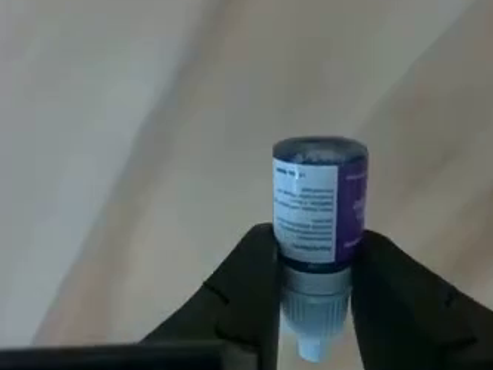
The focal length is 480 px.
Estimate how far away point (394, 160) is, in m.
0.13
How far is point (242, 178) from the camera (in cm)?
12.8
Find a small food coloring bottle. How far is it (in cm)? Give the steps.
Pixel: (317, 207)
Edge pixels: (279, 249), (356, 249)
Apparent size = 356 - 279 = 77 px
Physical size ≈ 1.5 cm
Distance from the camera = focal length · physical size / apparent size = 480 · 1.5 / 77 = 9.4 cm
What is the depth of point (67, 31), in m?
0.10
